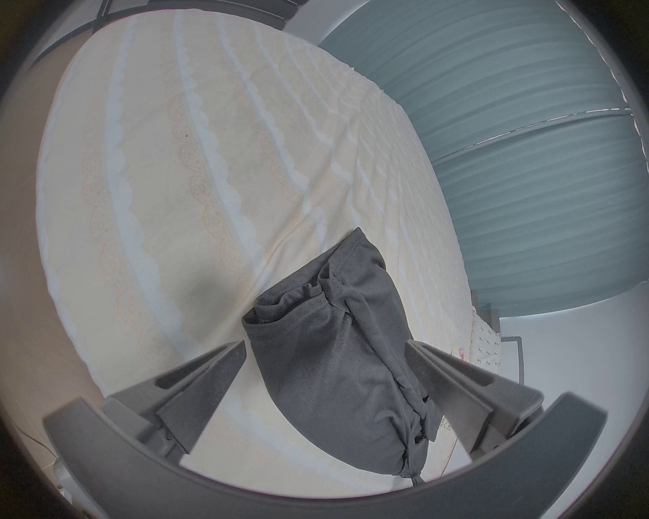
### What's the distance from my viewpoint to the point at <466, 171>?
That's 41.1 inches.

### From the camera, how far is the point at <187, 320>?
Roughly 3.7 inches.

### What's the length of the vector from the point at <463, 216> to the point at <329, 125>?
Approximately 60.4 inches.

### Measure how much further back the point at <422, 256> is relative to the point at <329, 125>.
It's 6.5 inches deeper.

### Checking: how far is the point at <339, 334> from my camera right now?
Estimated at 6.5 inches.

